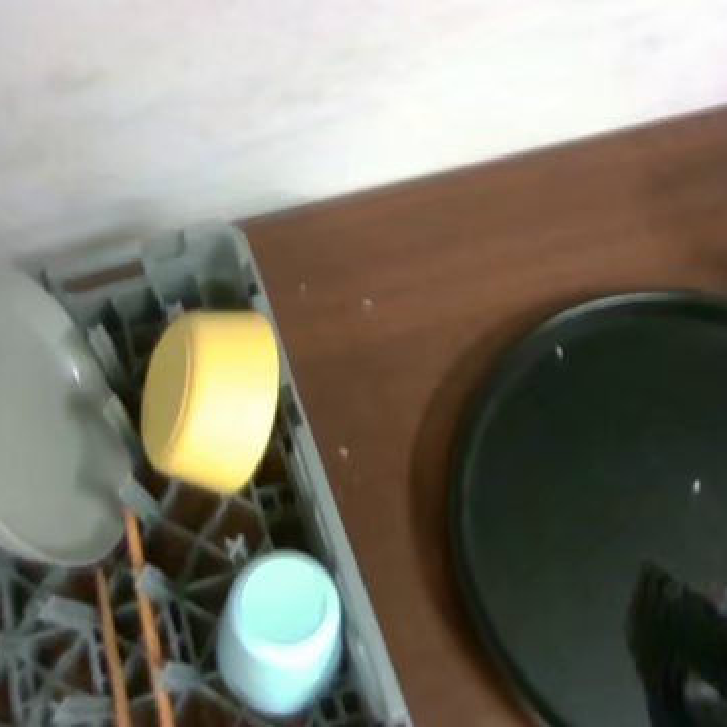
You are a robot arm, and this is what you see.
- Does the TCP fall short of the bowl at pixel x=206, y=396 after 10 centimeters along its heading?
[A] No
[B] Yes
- [B]
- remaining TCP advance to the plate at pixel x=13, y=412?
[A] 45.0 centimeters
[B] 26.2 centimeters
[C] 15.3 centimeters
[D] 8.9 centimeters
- [B]
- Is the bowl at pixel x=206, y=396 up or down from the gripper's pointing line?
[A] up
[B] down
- [B]
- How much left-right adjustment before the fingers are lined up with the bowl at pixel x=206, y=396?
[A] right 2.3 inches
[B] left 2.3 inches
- [B]
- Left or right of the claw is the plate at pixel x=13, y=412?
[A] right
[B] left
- [B]
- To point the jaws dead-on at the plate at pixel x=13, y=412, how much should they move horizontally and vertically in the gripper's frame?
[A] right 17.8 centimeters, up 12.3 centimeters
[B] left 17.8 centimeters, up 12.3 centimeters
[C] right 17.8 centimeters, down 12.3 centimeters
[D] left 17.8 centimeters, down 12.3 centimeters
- [D]
